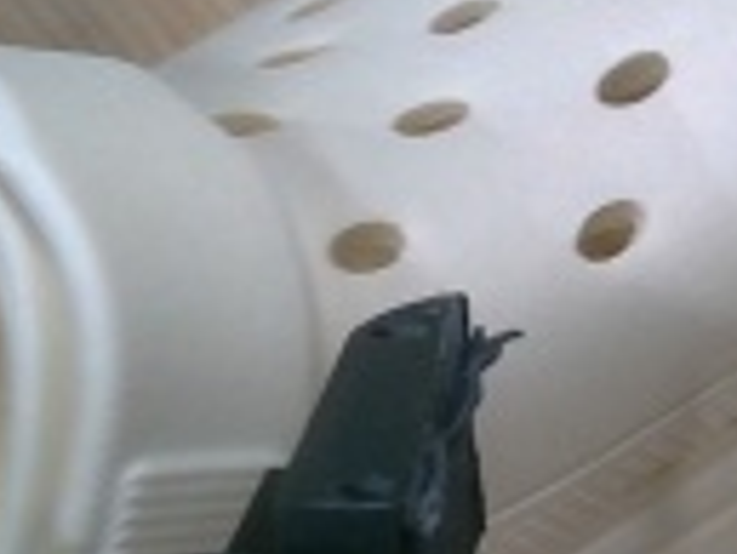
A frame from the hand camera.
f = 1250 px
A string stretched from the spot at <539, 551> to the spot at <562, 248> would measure 44 mm.
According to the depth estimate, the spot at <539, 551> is 146 mm from the camera.
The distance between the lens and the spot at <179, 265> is 98 mm.
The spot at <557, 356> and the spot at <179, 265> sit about 42 mm from each other.
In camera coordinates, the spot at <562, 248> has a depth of 120 mm.
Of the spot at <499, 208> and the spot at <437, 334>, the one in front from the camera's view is the spot at <437, 334>.
